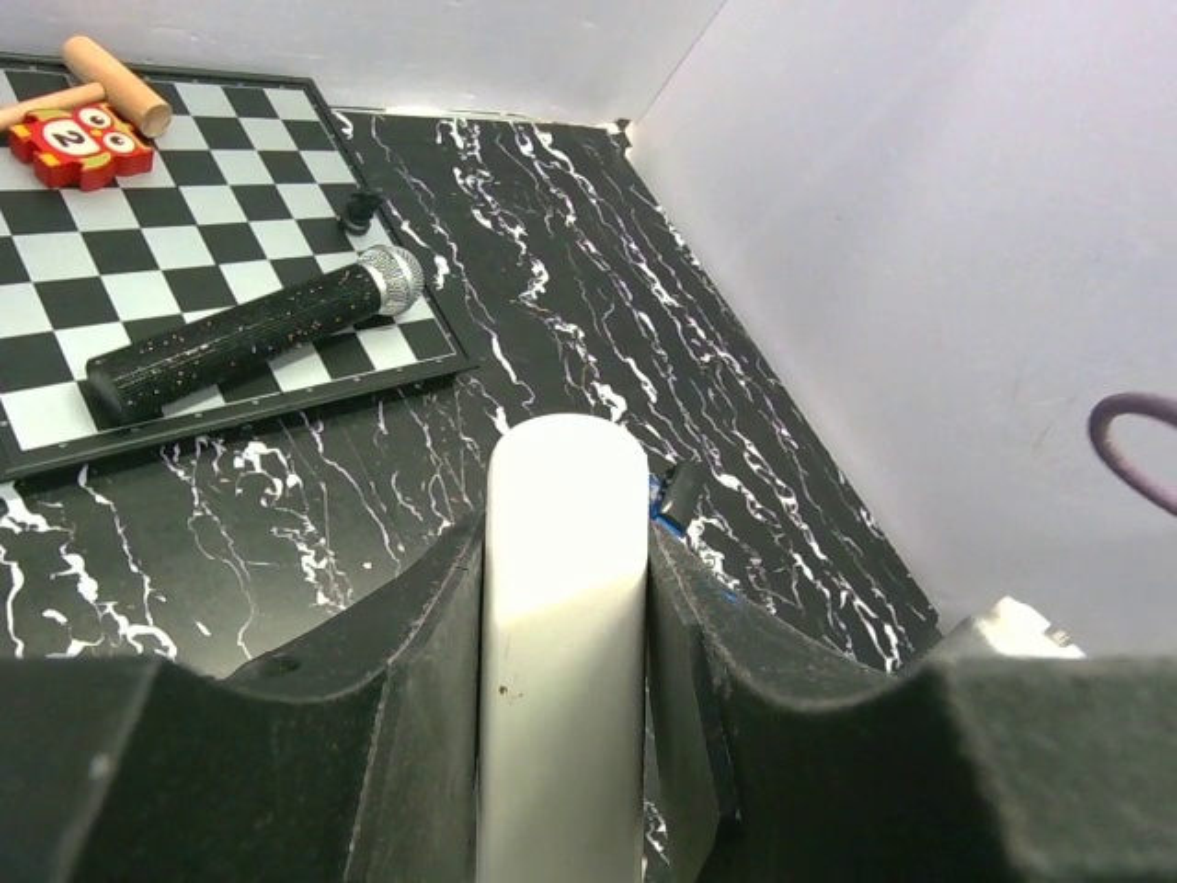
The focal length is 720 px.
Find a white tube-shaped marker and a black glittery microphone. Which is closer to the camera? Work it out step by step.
White tube-shaped marker: at (561, 725), depth: about 11.7 cm
Black glittery microphone: at (153, 372), depth: about 40.0 cm
Comparison: 11.7 < 40.0
Closer to the camera: white tube-shaped marker
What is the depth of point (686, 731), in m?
0.085
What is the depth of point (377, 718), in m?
0.068
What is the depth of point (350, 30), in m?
0.621
